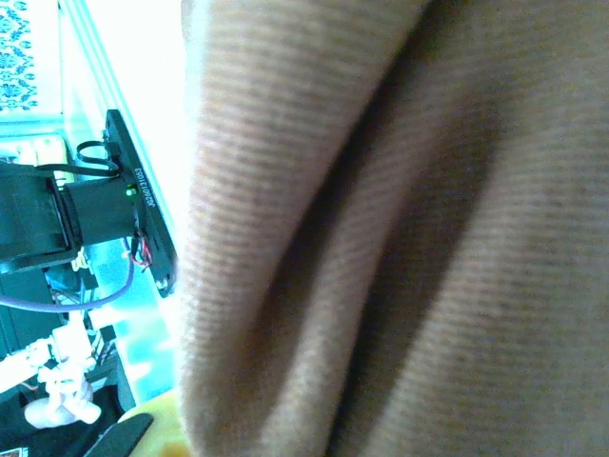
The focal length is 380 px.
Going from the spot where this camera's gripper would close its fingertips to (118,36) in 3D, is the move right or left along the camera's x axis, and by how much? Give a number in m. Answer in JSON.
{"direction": "left", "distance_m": 0.170}

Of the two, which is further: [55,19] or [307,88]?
[55,19]

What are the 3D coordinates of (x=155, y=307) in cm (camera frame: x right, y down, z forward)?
(-16.9, 8.5, 42.2)

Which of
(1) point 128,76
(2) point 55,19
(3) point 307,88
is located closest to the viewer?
(3) point 307,88

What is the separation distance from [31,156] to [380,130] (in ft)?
2.47

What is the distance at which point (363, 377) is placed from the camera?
6.5cm

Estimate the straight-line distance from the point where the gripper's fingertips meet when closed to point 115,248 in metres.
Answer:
0.44

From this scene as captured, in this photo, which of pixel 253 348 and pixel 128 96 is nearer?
pixel 253 348

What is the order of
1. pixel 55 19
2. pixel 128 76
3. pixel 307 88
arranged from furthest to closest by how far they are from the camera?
pixel 55 19
pixel 128 76
pixel 307 88

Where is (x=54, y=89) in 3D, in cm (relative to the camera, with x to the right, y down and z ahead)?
(-39.6, -22.7, 58.6)

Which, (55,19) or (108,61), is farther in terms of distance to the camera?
(55,19)

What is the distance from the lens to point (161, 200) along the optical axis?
1.147 feet

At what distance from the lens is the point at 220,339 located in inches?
2.37

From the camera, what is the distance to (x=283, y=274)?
0.212 feet

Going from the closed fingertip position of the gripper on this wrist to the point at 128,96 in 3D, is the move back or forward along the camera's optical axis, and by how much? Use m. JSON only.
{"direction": "forward", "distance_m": 0.259}

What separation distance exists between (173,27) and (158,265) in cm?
22.4

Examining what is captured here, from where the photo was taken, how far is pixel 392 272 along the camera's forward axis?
0.220 feet

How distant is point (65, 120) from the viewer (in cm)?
63.4

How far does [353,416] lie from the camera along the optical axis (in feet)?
0.21

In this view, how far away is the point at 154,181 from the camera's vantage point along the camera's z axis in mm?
351

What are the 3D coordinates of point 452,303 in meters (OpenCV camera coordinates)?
(0.023, 0.011, 0.058)

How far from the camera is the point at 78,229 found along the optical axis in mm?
335

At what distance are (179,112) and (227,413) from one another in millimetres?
256

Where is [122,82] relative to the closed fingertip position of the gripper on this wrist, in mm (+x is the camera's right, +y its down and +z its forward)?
(-176, -180, 264)

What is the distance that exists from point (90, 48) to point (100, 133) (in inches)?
3.90
